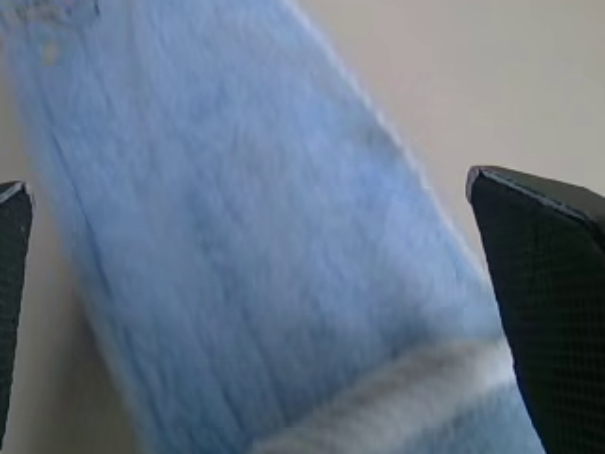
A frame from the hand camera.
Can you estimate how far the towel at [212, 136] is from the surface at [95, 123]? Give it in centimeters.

2.7 cm

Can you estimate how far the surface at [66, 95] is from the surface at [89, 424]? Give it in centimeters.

7.9 cm

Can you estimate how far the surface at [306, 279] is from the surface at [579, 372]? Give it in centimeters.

8.0 cm

